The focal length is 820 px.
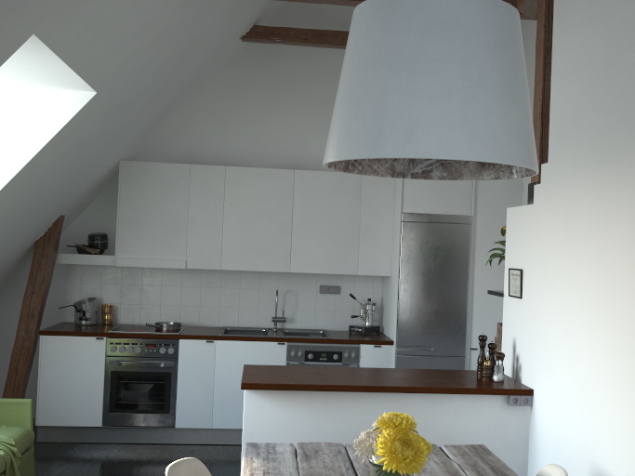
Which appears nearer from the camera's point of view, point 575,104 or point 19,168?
point 575,104

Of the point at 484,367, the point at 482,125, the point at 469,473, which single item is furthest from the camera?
the point at 484,367

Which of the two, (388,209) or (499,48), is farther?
(388,209)

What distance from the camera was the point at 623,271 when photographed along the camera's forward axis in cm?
360

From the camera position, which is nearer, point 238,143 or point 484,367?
point 484,367

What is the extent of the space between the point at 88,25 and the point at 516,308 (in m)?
2.97

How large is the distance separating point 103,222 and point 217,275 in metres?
1.13

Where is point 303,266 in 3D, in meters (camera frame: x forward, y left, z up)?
(7.26, 0.12, -0.25)

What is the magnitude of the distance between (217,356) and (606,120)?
4.09 m

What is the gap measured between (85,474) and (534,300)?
11.2 feet

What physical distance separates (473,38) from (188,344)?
498cm

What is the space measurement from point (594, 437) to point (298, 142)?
4.55 meters

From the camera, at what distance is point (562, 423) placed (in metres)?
4.26

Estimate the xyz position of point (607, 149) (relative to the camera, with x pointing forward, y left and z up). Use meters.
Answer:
(3.83, -1.37, 0.42)

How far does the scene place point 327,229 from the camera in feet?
23.9

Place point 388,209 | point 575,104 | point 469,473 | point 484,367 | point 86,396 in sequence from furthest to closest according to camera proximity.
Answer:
1. point 388,209
2. point 86,396
3. point 484,367
4. point 575,104
5. point 469,473

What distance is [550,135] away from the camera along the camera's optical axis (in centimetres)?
461

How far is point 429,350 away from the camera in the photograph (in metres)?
7.02

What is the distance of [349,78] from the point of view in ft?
8.34

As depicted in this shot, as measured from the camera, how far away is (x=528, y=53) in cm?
711

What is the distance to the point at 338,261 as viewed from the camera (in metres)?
7.28

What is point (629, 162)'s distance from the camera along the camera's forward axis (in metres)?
3.58

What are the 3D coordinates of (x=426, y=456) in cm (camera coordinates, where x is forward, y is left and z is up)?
(264, -35, -70)
